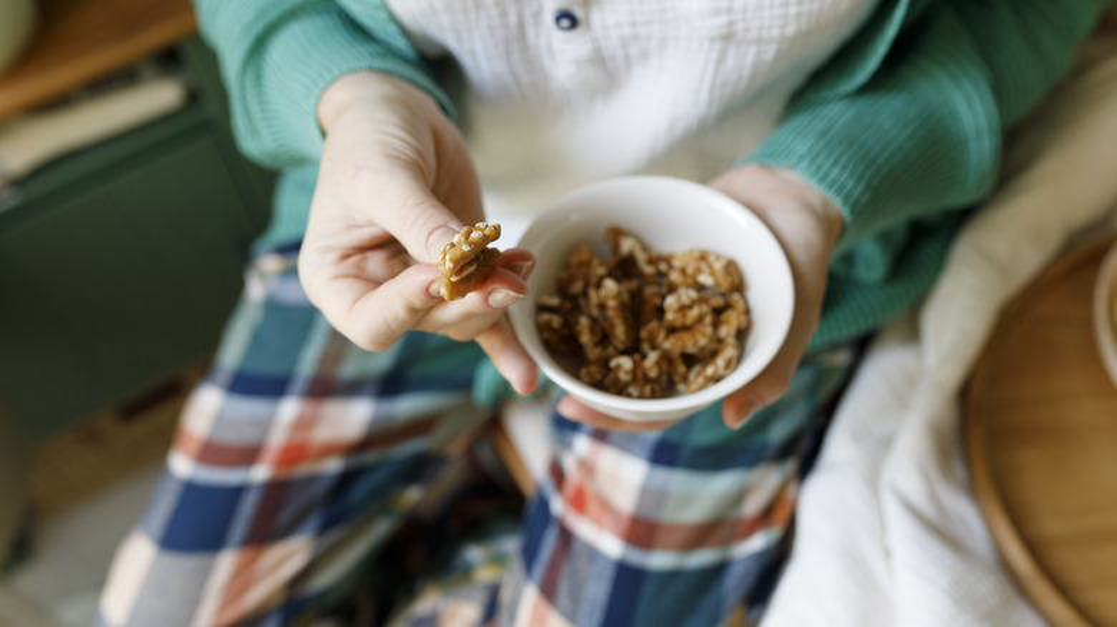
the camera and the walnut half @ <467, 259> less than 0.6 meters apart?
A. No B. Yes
B
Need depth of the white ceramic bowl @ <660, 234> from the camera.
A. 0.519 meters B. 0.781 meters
A
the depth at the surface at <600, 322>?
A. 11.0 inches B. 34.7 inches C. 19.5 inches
C
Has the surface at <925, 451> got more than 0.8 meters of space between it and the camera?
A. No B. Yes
A
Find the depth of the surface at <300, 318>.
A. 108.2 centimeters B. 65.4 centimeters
B
